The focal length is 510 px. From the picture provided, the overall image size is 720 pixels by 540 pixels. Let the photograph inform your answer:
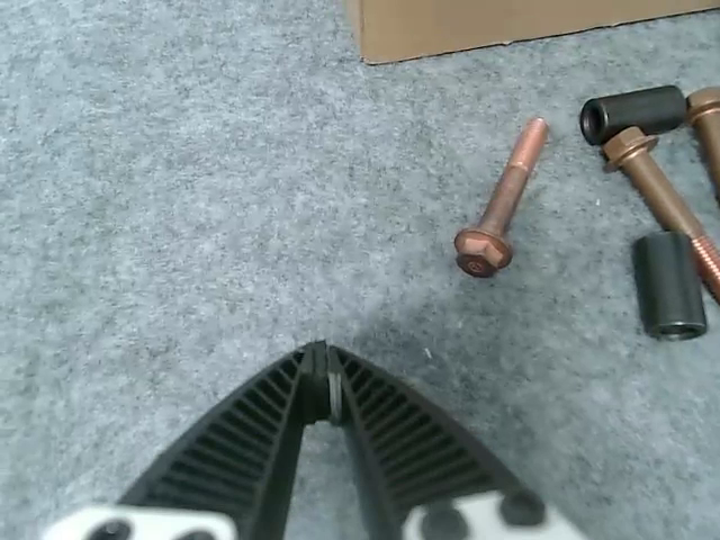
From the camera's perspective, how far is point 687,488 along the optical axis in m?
0.14

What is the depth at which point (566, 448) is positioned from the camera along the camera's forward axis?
13.9 cm

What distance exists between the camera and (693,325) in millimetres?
145

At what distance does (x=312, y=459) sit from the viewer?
13.1cm

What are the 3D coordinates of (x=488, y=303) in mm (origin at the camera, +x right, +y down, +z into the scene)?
(41, 11, 149)

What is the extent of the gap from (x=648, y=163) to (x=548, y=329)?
64 millimetres

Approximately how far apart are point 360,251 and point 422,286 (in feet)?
0.07

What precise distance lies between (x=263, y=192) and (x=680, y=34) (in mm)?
160

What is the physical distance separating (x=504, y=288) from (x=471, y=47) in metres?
0.08

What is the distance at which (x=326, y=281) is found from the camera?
0.14 meters

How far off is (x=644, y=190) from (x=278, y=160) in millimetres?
115

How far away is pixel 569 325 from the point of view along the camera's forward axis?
0.15 m

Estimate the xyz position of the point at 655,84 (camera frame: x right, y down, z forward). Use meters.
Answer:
(0.106, -0.062, 0.177)

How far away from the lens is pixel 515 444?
138 mm

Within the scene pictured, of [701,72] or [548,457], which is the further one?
[701,72]

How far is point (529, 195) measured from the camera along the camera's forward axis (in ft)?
0.52

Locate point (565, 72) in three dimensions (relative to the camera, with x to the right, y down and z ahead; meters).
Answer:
(0.073, -0.065, 0.175)

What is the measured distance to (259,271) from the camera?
0.483ft

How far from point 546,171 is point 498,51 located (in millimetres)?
46
